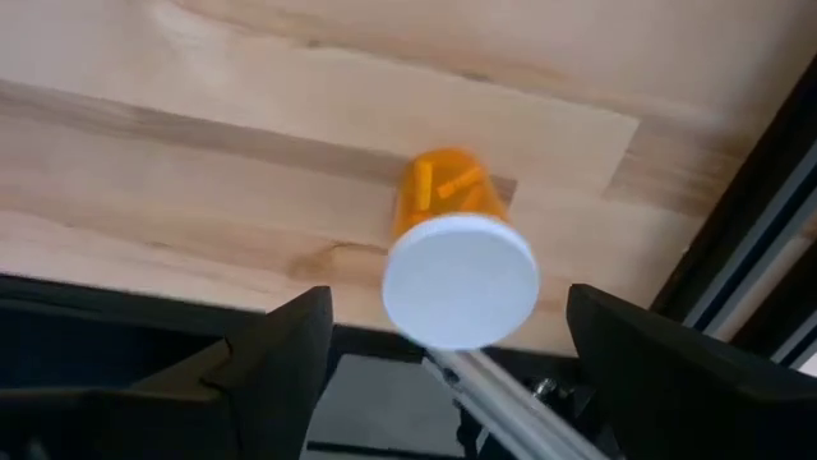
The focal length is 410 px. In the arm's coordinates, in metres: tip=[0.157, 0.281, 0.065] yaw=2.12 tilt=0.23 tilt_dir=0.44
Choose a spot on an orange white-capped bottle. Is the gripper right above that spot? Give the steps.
Orange white-capped bottle: pixel (461, 280)
Spot straight below the gripper: (456, 282)
Offset right in the picture ≈ 0.002 m
Offset up in the picture ≈ 0.001 m
Picture right, in the arm's axes = (cos(yaw), sin(yaw)) = (cos(2.12), sin(2.12)) = (-0.522, 0.853)
Picture up, in the arm's axes = (-sin(yaw), cos(yaw)) = (-0.853, -0.522)
Move = offset right × picture right + offset up × picture up = 0.002 × (-0.522, 0.853) + 0.001 × (-0.853, -0.522) = (-0.002, 0.001) m
Target = tip + move = (0.157, 0.281) + (-0.002, 0.001) = (0.155, 0.282) m
Distance to move = √((-0.002)² + 0.001²) = 0.002 m
Lined up (within 0.02 m)? 0.002 < 0.02, so yes
